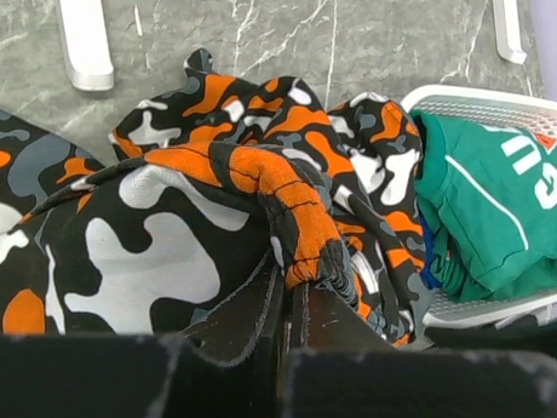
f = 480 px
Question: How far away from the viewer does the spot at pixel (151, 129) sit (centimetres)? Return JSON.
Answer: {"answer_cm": 36.8}

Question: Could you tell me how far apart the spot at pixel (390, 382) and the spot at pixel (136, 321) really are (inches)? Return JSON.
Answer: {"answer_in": 6.0}

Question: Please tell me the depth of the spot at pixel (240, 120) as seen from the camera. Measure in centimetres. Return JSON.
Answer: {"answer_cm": 36.4}

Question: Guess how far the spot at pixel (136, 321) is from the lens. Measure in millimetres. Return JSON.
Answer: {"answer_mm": 170}

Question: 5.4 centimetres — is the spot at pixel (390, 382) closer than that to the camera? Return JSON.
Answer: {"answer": true}

